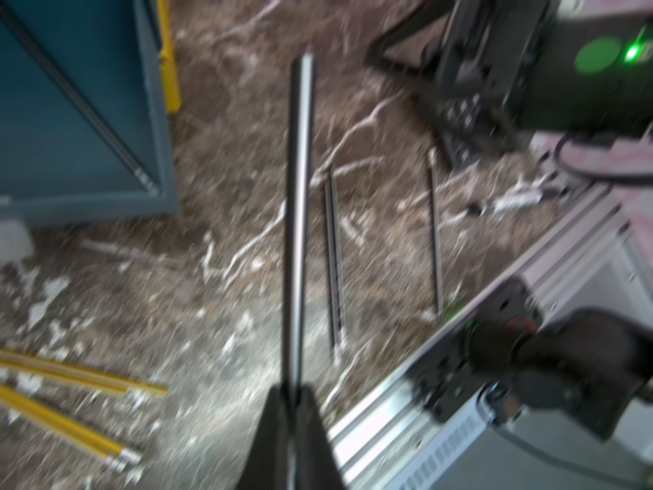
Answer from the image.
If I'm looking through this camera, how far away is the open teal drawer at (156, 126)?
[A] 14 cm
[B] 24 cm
A
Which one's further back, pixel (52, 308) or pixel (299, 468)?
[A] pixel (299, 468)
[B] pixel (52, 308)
B
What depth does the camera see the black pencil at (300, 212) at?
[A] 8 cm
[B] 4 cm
A
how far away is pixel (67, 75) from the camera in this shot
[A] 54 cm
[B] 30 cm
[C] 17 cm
C
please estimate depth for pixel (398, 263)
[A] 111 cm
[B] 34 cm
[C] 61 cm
B
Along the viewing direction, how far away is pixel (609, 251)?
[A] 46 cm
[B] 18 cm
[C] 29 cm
A
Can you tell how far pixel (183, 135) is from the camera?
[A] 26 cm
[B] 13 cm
A
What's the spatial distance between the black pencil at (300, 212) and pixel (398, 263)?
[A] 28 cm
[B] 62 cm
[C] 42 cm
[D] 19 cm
A
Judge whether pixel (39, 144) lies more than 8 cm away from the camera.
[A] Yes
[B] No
A
